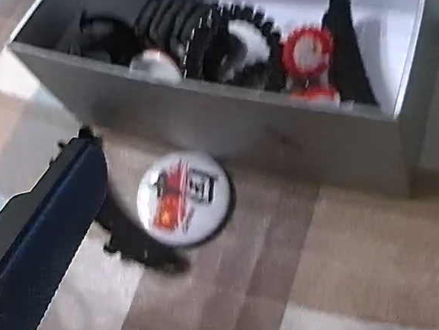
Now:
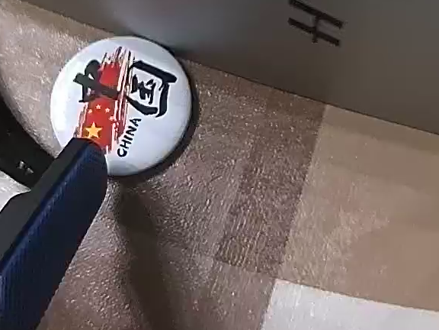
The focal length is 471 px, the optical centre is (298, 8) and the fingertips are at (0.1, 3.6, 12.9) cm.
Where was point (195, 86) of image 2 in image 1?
[232, 181]
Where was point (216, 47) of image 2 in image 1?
[243, 156]
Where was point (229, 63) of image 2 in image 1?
[253, 164]
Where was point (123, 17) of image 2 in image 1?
[181, 140]
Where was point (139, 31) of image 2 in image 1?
[193, 148]
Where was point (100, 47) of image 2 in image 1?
[167, 161]
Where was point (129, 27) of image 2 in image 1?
[185, 146]
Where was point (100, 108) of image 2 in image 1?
[170, 202]
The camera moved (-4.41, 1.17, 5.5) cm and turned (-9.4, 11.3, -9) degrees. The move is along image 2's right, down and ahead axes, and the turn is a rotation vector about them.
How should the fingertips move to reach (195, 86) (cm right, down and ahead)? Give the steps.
In image 1: (232, 181)
Lens distortion: significant, but it mostly cancels in the depth
Without the rotation = (232, 181) rotated by (9.4, -11.3, 9) degrees = (118, 85)
Parallax in x = 118 − 195 = -77 px
Pixels from centre = 118 − 298 = -180 px
Depth = (focal length × move right − pixels from centre × move ahead) ÷ parallax = (471 × (-4.41) − (-180) × 5.5) ÷ (-77) = (-2077.11 − (-990)) ÷ (-77) = -1087.11 ÷ (-77) = 14.1 cm
Right of the camera = (x − centre x) × depth ÷ focal length = (195 − 298) × 14.1 ÷ 471 = -3.1 cm
Down from the camera = (y − centre y) × depth ÷ focal length = (86 − 8) × 14.1 ÷ 471 = 2.3 cm
From the fingertips = (right, down, depth) − fingertips = (-3.1, 2.3, 14.1) − (0.1, 3.6, 12.9) = (-3.2, -1.3, 1.2) cm
Would closing now pinch that exact spot? no
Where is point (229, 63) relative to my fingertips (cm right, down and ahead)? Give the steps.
In image 1: (253, 164)
Lens distortion: small
Without the rotation = (253, 164) rotated by (9.4, -11.3, 9) degrees = (142, 71)
Parallax in x = 142 − 229 = -87 px
Pixels from centre = 142 − 298 = -156 px
Depth = (focal length × move right − pixels from centre × move ahead) ÷ parallax = (471 × (-4.41) − (-156) × 5.5) ÷ (-87) = (-2077.11 − (-858)) ÷ (-87) = -1219.11 ÷ (-87) = 14.0 cm
Right of the camera = (x − centre x) × depth ÷ focal length = (229 − 298) × 14.0 ÷ 471 = -2.1 cm
Down from the camera = (y − centre y) × depth ÷ focal length = (63 − 8) × 14.0 ÷ 471 = 1.6 cm
From the fingertips = (right, down, depth) − fingertips = (-2.1, 1.6, 14.0) − (0.1, 3.6, 12.9) = (-2.2, -2.0, 1.1) cm
Would closing now pinch that exact spot? no
